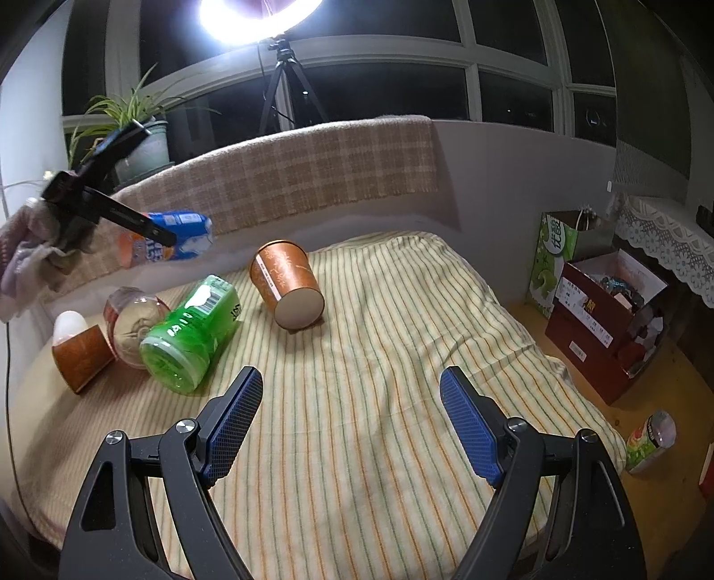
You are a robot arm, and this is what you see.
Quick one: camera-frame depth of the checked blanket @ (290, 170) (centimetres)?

About 36.3 centimetres.

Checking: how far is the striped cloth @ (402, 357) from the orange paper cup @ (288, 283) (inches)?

About 4.7 inches.

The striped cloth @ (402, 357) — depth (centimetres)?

About 21.9 centimetres.

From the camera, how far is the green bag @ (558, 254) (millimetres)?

About 471 millimetres.

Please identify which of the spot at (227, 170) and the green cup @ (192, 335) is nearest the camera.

The green cup @ (192, 335).

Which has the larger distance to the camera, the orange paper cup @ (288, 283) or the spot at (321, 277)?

The spot at (321, 277).

